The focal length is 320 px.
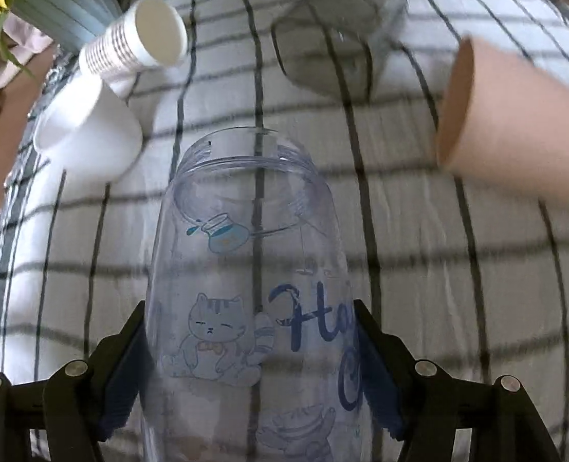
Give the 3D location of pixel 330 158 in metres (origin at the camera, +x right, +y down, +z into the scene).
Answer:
(0.028, -0.042, 0.181)

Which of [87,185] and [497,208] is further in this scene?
[87,185]

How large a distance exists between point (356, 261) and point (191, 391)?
10.9 centimetres

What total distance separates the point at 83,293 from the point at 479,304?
0.243 m

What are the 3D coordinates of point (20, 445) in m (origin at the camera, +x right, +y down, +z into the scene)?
(-0.065, 0.057, 0.045)

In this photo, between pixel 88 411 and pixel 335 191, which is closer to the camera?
pixel 88 411

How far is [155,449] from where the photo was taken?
65 mm

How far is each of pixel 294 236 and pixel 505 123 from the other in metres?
0.104

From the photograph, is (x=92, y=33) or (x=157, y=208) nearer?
(x=157, y=208)

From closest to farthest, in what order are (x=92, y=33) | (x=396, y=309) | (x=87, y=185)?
(x=396, y=309) → (x=87, y=185) → (x=92, y=33)

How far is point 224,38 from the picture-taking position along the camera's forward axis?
24.7cm

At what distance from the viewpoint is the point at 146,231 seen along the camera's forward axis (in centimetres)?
19.0

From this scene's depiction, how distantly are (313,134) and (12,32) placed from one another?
0.635 m

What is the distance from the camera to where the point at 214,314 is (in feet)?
0.253

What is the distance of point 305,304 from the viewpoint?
3.18 inches

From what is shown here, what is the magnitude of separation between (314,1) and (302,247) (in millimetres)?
166

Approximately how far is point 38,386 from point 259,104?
0.204 m

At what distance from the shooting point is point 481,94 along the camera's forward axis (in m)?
0.102

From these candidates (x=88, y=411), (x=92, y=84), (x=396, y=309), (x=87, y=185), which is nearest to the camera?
(x=88, y=411)

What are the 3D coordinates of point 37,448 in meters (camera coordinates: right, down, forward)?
(-0.188, 0.178, 0.147)

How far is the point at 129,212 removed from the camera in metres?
0.199

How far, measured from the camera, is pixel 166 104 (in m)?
0.229

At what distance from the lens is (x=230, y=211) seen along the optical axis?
8.9 centimetres
